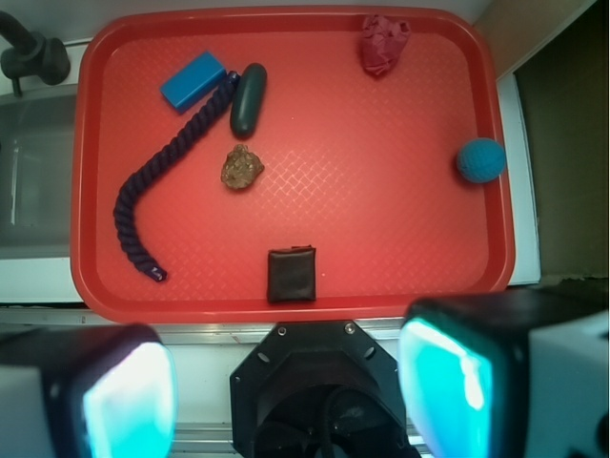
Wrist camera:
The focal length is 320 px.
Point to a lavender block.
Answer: No lavender block in view, so I can't say.
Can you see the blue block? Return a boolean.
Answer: true
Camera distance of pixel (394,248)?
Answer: about 297 millimeters
